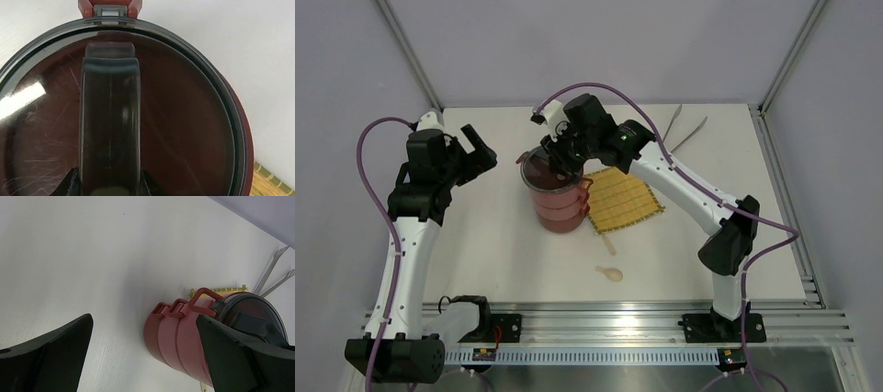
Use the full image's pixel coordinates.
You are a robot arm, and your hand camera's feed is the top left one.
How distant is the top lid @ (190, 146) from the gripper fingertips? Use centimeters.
~4.5 centimeters

